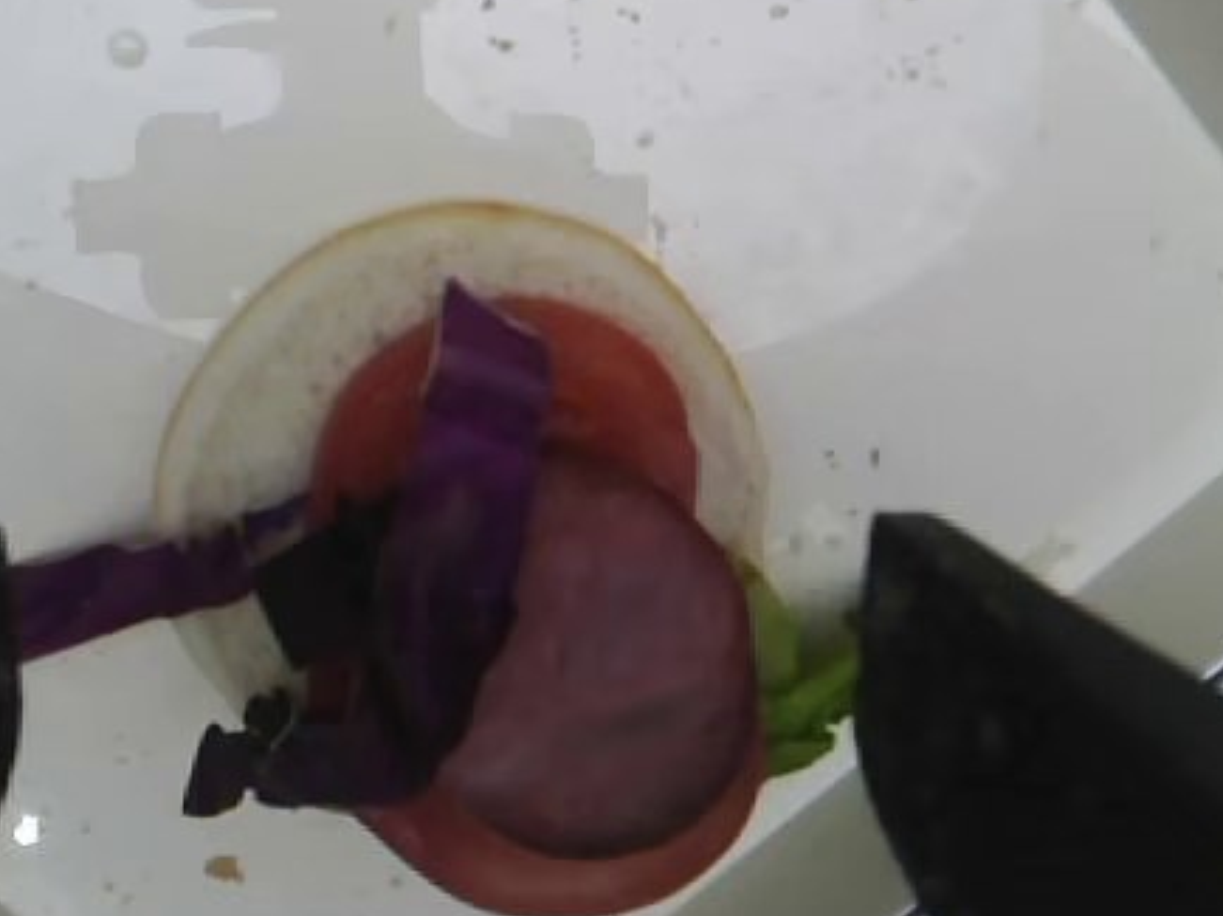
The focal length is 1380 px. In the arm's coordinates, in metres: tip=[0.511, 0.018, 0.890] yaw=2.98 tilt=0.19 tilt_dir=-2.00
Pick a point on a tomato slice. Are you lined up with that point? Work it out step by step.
Tomato slice: at (615, 387)
Spot straight below the gripper: (408, 407)
Error right in the picture ≈ 0.030 m
Error up in the picture ≈ 0.000 m
Picture right, in the arm's axes = (cos(yaw), sin(yaw)) = (cos(2.98), sin(2.98)) = (-0.987, 0.161)
Picture up, in the arm's axes = (-sin(yaw), cos(yaw)) = (-0.161, -0.987)
Move = error right · picture right + error up · picture up = 0.030 · (-0.987, 0.161) + 0.000 · (-0.161, -0.987) = (-0.030, 0.005) m
Target = tip + move = (0.511, 0.018) + (-0.030, 0.005) = (0.481, 0.023) m
Length of the move = √((-0.030)² + 0.005²) = 0.030 m
Lined up (within 0.02 m)? 0.030 ≥ 0.02, so no
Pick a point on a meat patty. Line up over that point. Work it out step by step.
Meat patty: at (612, 660)
Spot straight below the gripper: (408, 407)
Error right in the picture ≈ 0.028 m
Error up in the picture ≈ -0.036 m
Picture right, in the arm's axes = (cos(yaw), sin(yaw)) = (cos(2.98), sin(2.98)) = (-0.987, 0.161)
Picture up, in the arm's axes = (-sin(yaw), cos(yaw)) = (-0.161, -0.987)
Move = error right · picture right + error up · picture up = 0.028 · (-0.987, 0.161) + (-0.036) · (-0.161, -0.987) = (-0.022, 0.040) m
Target = tip + move = (0.511, 0.018) + (-0.022, 0.040) = (0.489, 0.058) m
Length of the move = √((-0.022)² + 0.040²) = 0.046 m
Lined up before moving (within 0.02 m)? 0.046 ≥ 0.02, so no
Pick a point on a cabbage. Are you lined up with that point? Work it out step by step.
Cabbage: at (401, 629)
Spot straight below the gripper: (408, 407)
Error right in the picture ≈ -0.002 m
Error up in the picture ≈ -0.027 m
Picture right, in the arm's axes = (cos(yaw), sin(yaw)) = (cos(2.98), sin(2.98)) = (-0.987, 0.161)
Picture up, in the arm's axes = (-sin(yaw), cos(yaw)) = (-0.161, -0.987)
Move = error right · picture right + error up · picture up = -0.002 · (-0.987, 0.161) + (-0.027) · (-0.161, -0.987) = (0.006, 0.026) m
Target = tip + move = (0.511, 0.018) + (0.006, 0.026) = (0.517, 0.044) m
Length of the move = √(0.006² + 0.026²) = 0.027 m
Lined up (within 0.02 m)? 0.027 ≥ 0.02, so no
